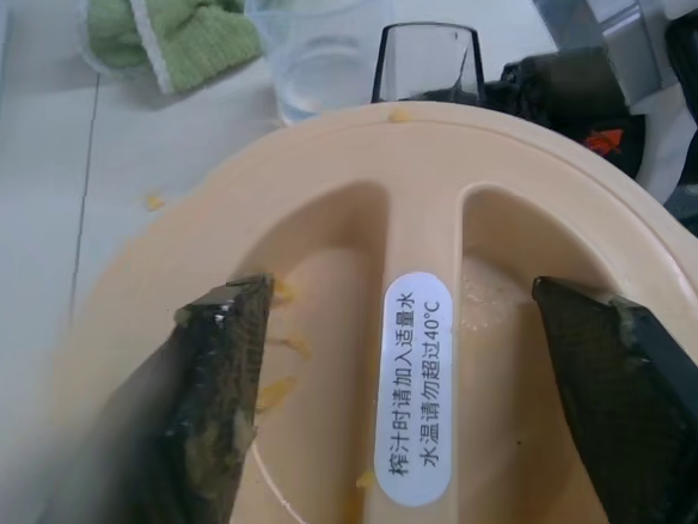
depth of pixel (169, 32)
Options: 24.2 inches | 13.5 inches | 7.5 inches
13.5 inches

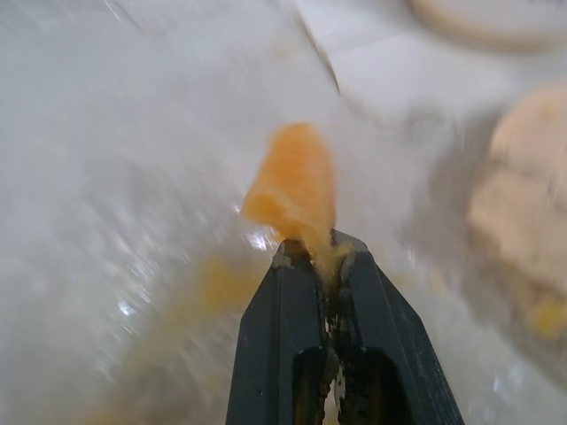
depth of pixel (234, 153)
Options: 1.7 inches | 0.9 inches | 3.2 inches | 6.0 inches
6.0 inches

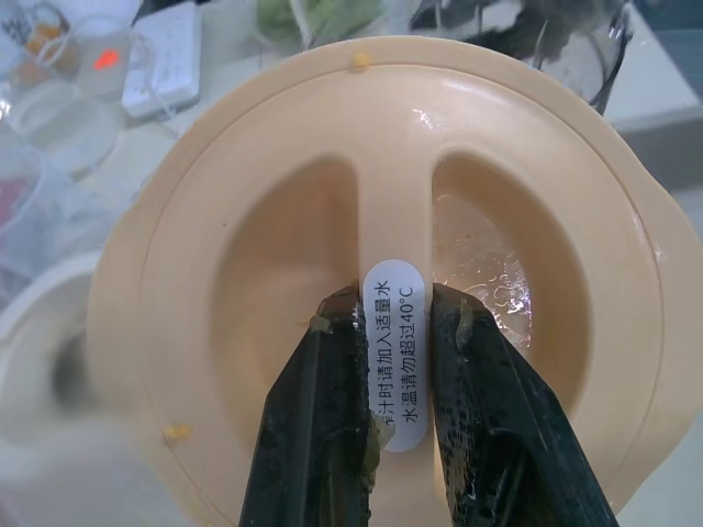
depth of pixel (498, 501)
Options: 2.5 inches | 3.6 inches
2.5 inches

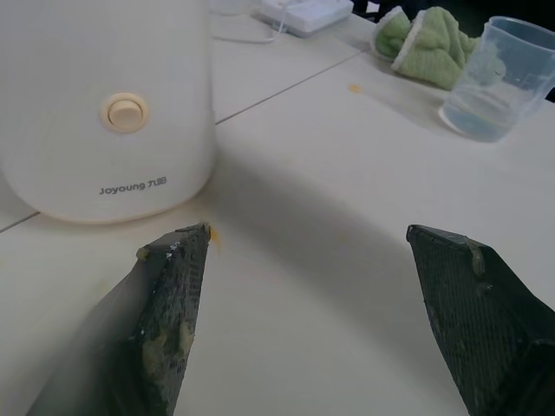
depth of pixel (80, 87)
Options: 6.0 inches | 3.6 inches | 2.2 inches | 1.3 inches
6.0 inches

